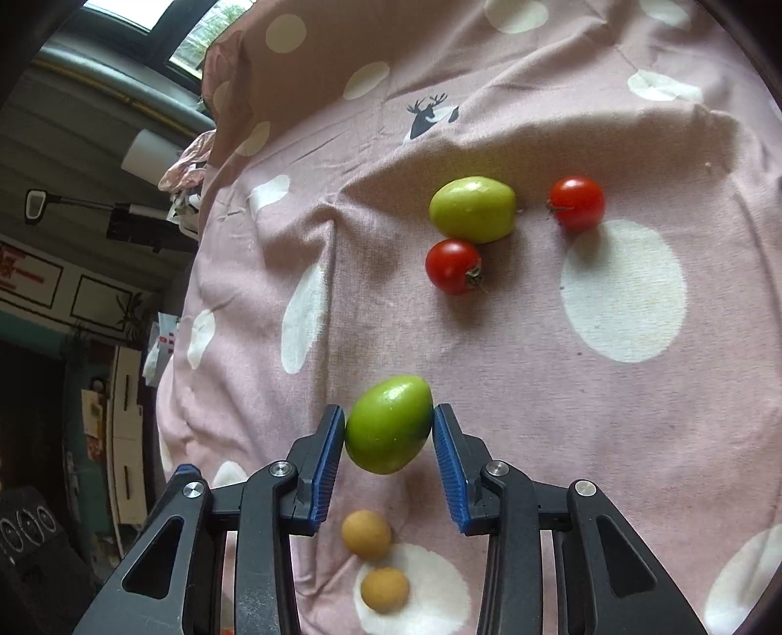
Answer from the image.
Does the width of the tomato at pixel (452, 261) exceed 1 cm?
Answer: yes
Ignore everything else; how wide is the green fruit at pixel (389, 422)? A rough figure will do.
Answer: about 3 cm
What's the camera's distance to the green fruit at pixel (389, 422)? A rough figure will do.
Answer: about 11 cm
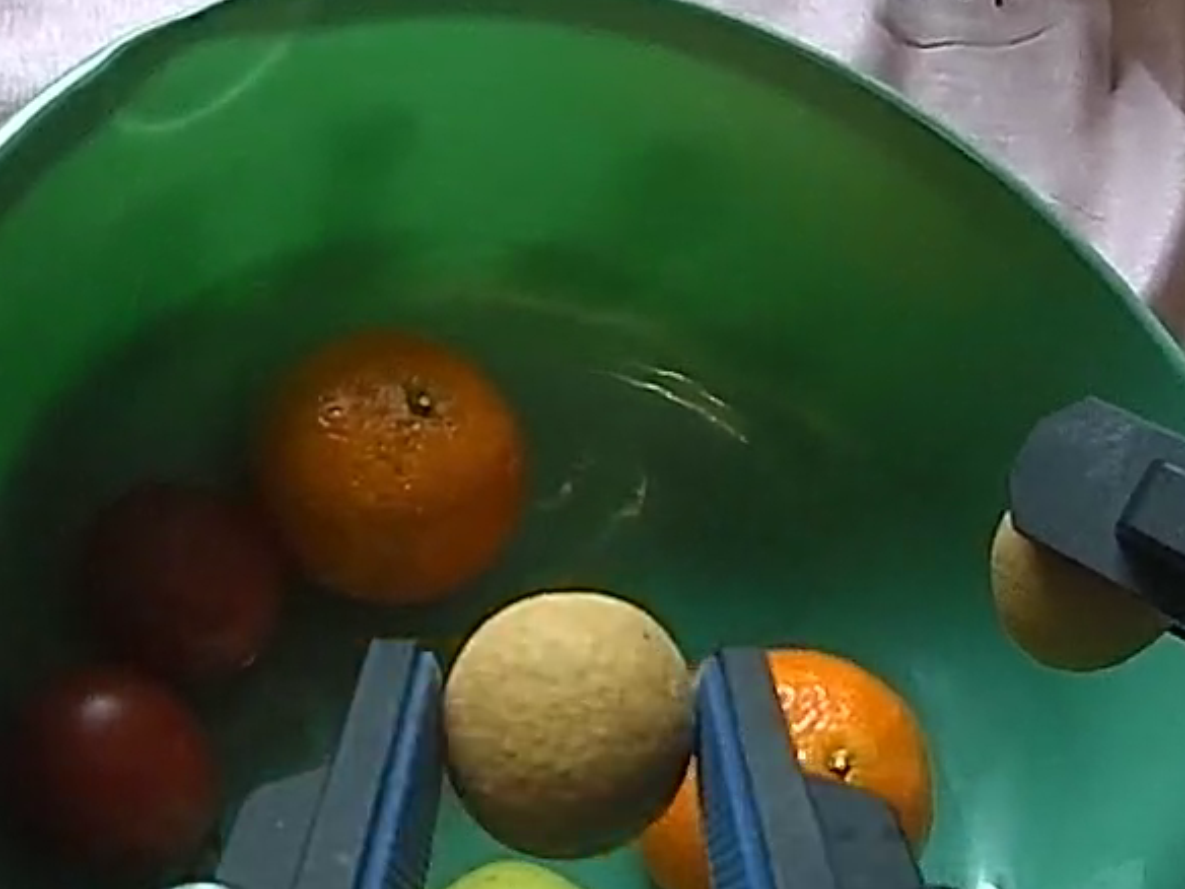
Ignore everything else; how wide is the round tan fruit at pixel (573, 689)? A rough figure will do.
Answer: about 2 cm
What's the camera's distance to the green bowl at pixel (776, 331)? A rough figure will do.
Answer: about 23 cm
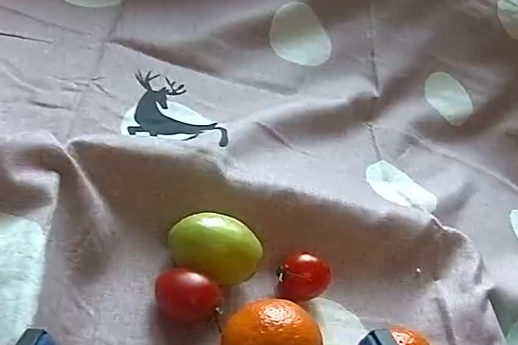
Ignore everything else; how wide is the red tomato at pixel (189, 295)? A rough figure will do.
Answer: about 3 cm
What's the camera's distance to the red tomato at pixel (189, 295)? A rough figure will do.
Answer: about 21 cm
